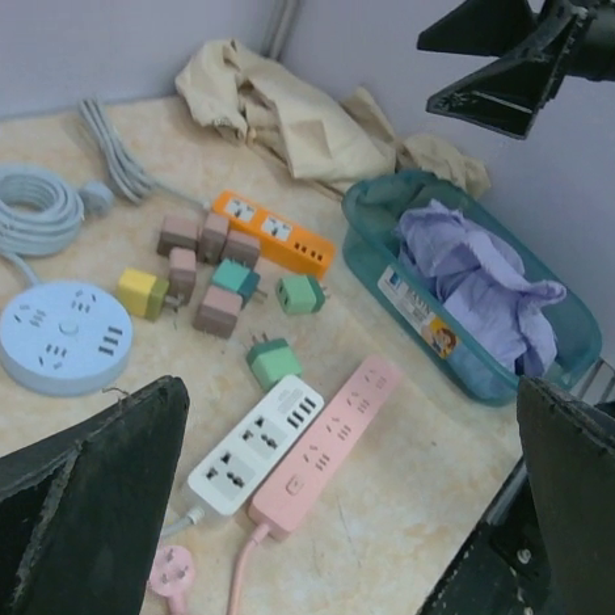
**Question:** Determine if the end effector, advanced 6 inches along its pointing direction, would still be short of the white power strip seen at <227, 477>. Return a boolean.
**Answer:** False

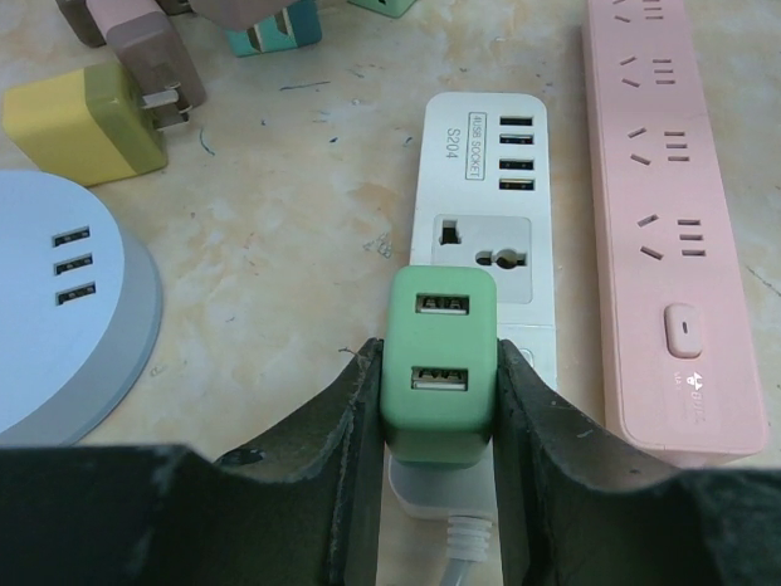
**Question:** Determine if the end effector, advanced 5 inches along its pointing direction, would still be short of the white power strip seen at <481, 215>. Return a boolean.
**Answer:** False

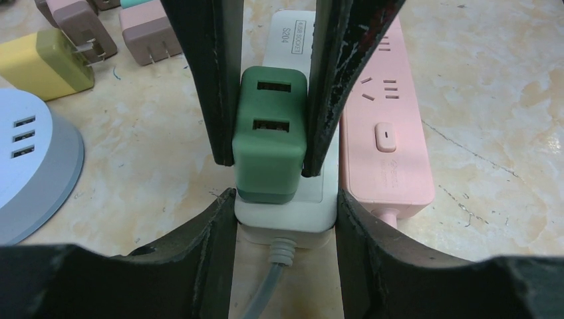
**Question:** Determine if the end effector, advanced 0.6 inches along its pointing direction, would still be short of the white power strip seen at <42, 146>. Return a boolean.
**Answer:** True

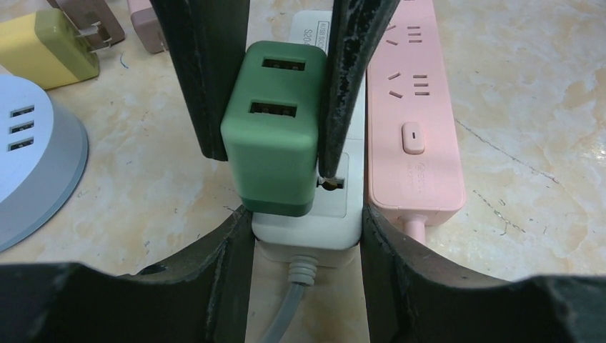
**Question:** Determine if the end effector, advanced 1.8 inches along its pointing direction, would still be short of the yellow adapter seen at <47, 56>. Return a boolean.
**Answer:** True

